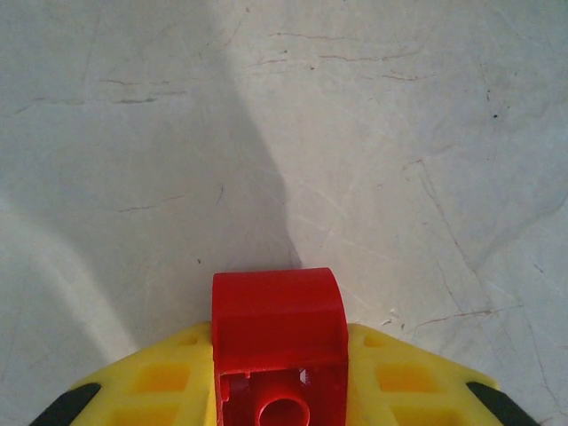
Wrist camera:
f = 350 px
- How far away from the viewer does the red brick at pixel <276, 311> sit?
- about 80mm
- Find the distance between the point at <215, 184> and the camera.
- about 94mm
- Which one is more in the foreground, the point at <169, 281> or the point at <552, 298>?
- the point at <169, 281>
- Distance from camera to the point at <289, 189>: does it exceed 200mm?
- nope
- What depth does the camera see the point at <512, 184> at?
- about 111mm
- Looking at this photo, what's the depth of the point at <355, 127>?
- about 99mm
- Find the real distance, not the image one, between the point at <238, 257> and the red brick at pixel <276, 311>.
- about 23mm
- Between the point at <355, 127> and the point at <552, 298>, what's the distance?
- about 95mm
